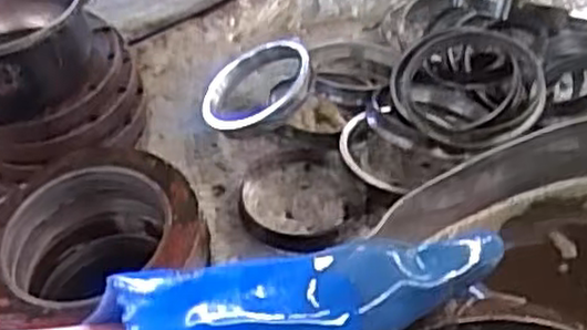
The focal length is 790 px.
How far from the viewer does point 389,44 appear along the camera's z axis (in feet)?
4.07

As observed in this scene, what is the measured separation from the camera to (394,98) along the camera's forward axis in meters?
1.09

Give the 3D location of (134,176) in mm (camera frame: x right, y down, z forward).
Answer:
(-165, 11, 816)

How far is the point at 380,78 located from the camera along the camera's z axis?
1.22 meters

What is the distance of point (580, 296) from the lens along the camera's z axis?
0.56 metres

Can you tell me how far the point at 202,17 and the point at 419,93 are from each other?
16.49 inches

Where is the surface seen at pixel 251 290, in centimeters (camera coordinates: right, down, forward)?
(-1.9, 5.7, 36.5)

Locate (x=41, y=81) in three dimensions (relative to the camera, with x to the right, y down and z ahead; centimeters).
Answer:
(-30.2, -10.0, 92.7)

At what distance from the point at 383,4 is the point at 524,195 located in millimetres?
731

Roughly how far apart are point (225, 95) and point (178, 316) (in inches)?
34.55

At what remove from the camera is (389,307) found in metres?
0.38

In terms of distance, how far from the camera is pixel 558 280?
1.866 feet

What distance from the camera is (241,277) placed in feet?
1.20

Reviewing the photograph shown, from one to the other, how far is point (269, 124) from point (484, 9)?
1.093ft

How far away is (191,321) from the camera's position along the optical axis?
0.34 meters

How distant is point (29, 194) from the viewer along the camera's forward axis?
0.80 m
